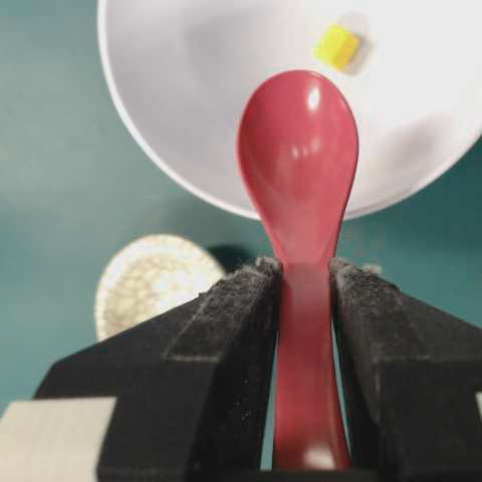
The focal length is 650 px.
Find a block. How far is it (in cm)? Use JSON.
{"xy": [336, 45], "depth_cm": 25.9}
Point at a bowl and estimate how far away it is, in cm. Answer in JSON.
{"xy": [182, 90], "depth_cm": 25.8}
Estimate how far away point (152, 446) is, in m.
0.07
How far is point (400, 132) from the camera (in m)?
0.26
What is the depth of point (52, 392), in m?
0.08
